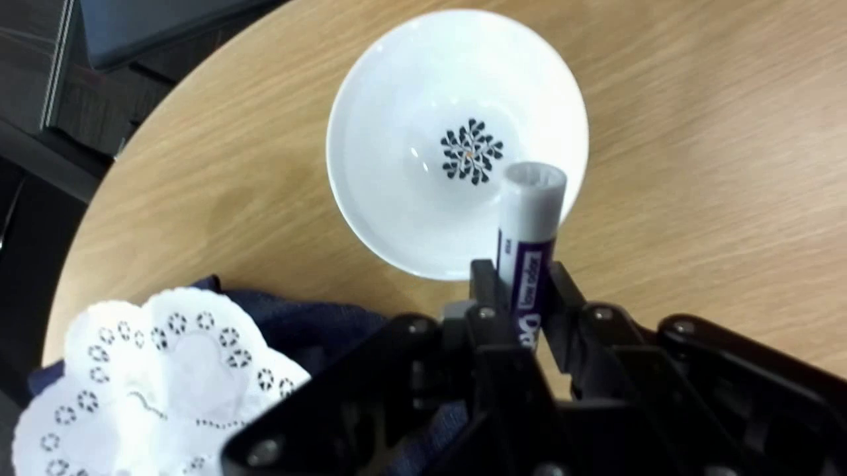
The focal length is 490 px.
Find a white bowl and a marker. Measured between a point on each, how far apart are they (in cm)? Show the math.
White bowl: pixel (460, 73), depth ≈ 29.3 cm
Marker: pixel (533, 180), depth ≈ 14.1 cm
Gap across the image ≈ 8.4 cm
Depth gap = 29.3 − 14.1 = 15.2 cm
Distance = √(gap across the image² + depth gap²) = √(8.4² + 15.2²) = 17.4 cm
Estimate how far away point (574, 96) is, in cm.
25.6
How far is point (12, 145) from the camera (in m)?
0.574
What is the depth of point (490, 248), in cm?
28.8
